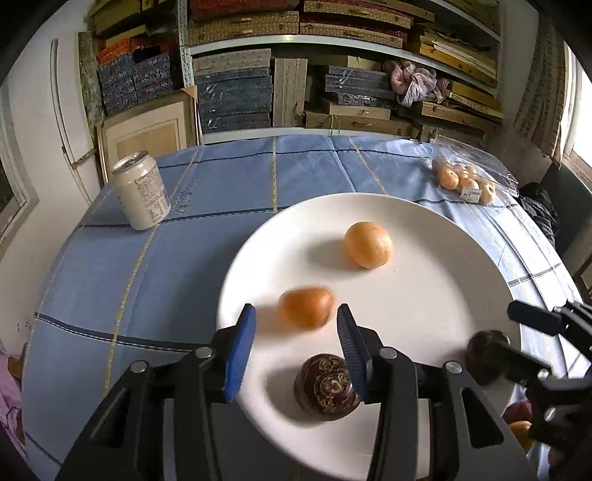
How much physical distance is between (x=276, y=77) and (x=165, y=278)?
3.664ft

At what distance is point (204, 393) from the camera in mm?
56

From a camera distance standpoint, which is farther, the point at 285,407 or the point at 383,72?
the point at 383,72

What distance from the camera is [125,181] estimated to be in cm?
19.1

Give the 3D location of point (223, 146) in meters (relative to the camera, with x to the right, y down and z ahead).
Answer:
(-0.148, -0.212, 0.408)

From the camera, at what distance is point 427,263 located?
20.4 centimetres

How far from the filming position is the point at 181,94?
0.80 meters

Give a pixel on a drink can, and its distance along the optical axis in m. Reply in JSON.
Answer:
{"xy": [141, 192], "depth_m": 0.210}

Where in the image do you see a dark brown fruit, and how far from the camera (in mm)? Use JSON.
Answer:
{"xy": [326, 387], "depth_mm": 110}

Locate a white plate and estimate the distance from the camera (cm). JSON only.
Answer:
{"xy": [426, 307], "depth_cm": 17.2}

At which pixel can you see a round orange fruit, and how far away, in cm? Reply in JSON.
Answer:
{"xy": [368, 244], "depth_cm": 18.5}

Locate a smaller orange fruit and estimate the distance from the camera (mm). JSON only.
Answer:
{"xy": [306, 307], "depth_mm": 137}

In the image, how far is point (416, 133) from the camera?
3.413 ft

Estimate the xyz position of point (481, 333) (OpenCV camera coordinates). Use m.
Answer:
(0.145, 0.064, 0.126)

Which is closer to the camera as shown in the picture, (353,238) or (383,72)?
(353,238)

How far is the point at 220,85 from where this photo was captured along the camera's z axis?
859 millimetres

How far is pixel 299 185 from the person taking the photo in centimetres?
30.7

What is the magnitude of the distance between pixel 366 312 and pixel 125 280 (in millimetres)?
240

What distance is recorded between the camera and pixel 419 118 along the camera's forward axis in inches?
37.62

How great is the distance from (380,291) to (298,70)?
115.4 cm

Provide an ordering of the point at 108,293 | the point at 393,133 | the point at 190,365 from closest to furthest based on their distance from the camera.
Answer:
the point at 190,365, the point at 108,293, the point at 393,133

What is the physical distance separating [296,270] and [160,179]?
20.3 cm
